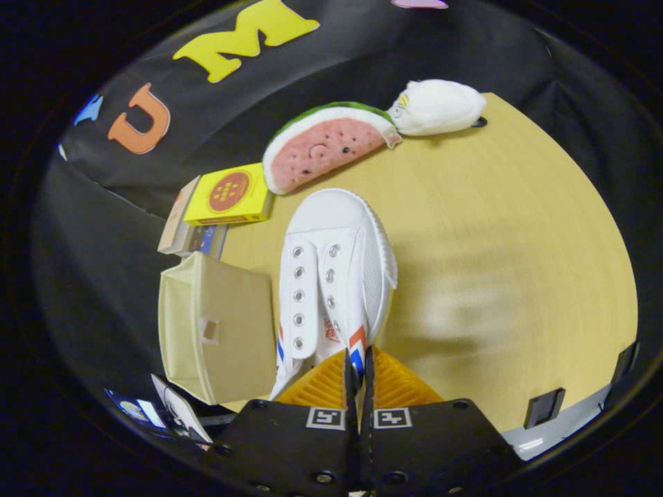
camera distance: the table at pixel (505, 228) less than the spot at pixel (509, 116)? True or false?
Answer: True
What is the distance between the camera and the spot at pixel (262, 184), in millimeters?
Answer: 499 mm
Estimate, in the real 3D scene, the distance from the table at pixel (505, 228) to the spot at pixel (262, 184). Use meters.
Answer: 0.503 m
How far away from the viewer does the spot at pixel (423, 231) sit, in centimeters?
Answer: 30.3 cm
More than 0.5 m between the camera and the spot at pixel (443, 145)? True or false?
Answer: False
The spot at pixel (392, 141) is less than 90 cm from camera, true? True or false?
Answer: True
